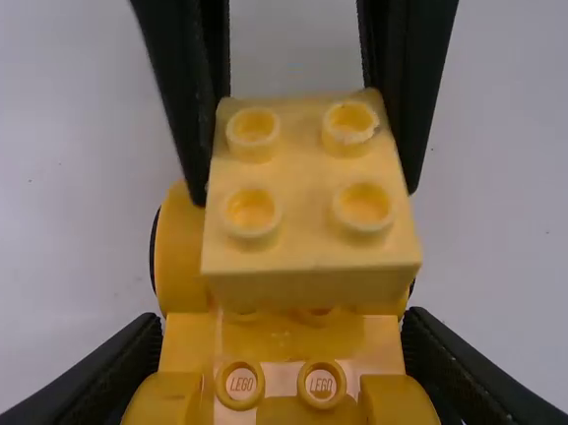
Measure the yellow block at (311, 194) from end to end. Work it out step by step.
Real size ≈ 3.9 cm
Edges: (311, 98), (311, 307)
Size in the image = 307 - 98 = 209 px
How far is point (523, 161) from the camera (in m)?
0.13
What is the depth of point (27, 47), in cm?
16.7
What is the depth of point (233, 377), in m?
0.08
